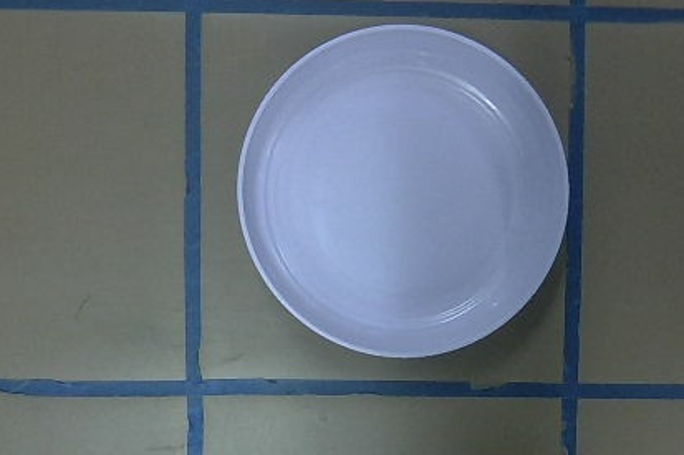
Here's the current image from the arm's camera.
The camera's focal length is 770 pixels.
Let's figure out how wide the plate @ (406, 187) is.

20.2cm

